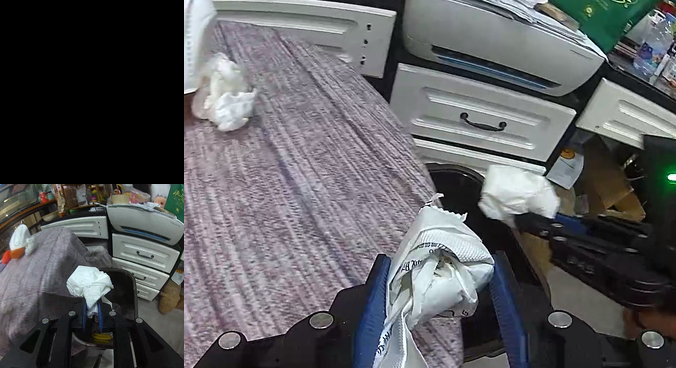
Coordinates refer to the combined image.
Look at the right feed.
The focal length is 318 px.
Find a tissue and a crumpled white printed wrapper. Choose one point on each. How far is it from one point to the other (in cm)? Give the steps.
Tissue: at (518, 193), depth ≈ 26.6 cm
Crumpled white printed wrapper: at (436, 288), depth ≈ 10.1 cm
Gap in the image plane ≈ 7.2 cm
Depth gap = 26.6 - 10.1 = 16.5 cm
Total distance = √(gap in the image plane² + depth gap²) = √(7.2² + 16.5²) = 18.0 cm
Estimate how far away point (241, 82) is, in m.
0.22
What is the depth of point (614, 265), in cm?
16.4
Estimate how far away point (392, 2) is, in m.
0.52
